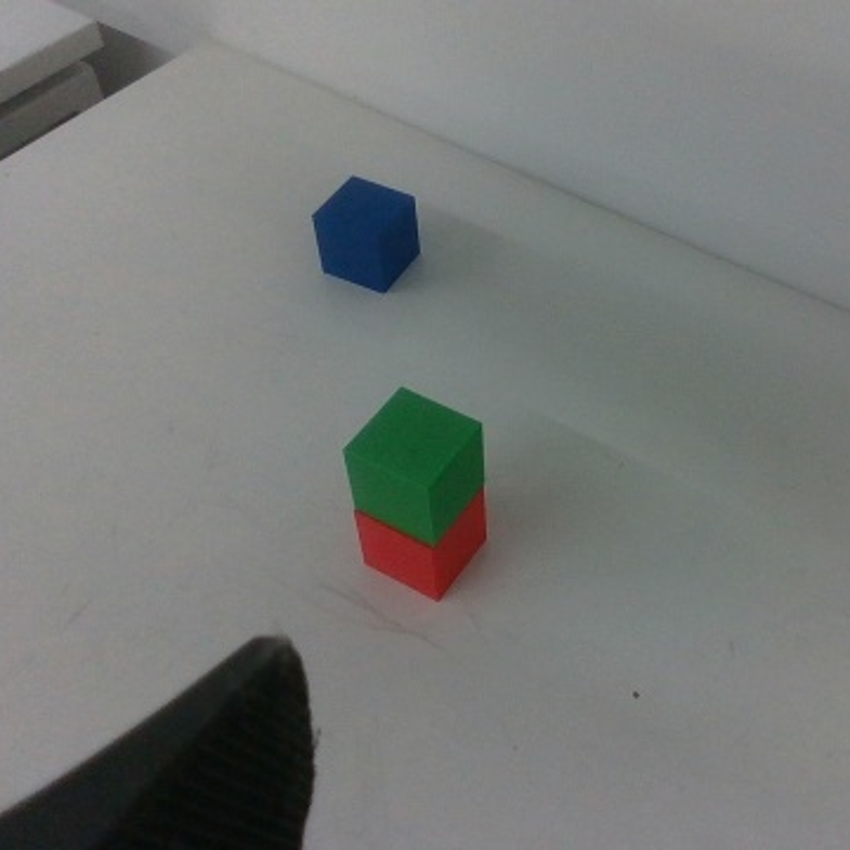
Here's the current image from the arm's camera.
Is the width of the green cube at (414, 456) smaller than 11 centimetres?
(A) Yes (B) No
(A) Yes
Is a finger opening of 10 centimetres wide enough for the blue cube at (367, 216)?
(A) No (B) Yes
(B) Yes
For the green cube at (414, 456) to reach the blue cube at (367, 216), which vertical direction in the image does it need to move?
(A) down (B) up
(B) up
